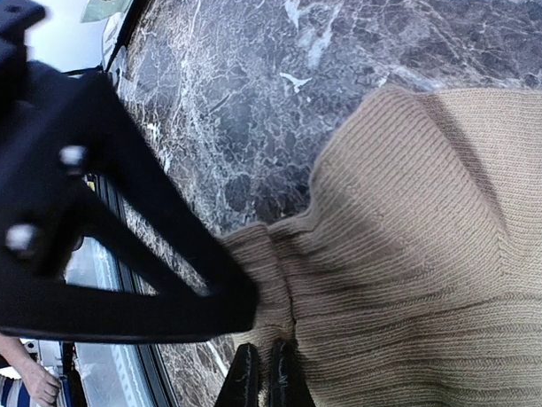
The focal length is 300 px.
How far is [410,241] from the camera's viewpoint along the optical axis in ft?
0.199

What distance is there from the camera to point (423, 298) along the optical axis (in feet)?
0.202

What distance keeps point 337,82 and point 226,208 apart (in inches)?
2.78

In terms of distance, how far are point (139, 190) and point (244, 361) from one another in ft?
0.183

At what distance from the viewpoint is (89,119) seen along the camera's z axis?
0.061 meters

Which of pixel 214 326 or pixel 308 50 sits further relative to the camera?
pixel 308 50

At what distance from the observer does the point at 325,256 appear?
0.081 m

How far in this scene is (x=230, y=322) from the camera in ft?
0.249

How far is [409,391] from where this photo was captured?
2.50 inches

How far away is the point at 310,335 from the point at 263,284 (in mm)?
22

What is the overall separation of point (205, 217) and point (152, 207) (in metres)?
0.071

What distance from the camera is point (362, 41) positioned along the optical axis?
85 millimetres

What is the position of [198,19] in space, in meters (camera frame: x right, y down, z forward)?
(-0.048, -0.124, 0.175)

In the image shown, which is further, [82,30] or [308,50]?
[82,30]

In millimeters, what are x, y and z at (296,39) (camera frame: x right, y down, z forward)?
(10, -64, 108)

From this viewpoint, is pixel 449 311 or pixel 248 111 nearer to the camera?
pixel 449 311

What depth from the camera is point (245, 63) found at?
0.130 metres

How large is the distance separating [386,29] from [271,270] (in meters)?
0.085

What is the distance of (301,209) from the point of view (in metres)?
0.100

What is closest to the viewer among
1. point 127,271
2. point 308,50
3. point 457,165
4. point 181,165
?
point 457,165

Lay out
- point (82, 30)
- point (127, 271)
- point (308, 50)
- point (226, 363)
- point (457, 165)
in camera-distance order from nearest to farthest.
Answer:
point (457, 165) → point (308, 50) → point (226, 363) → point (127, 271) → point (82, 30)

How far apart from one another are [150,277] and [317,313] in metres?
0.060

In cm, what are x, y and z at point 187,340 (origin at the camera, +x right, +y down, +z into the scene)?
(-2.0, 3.4, 6.7)
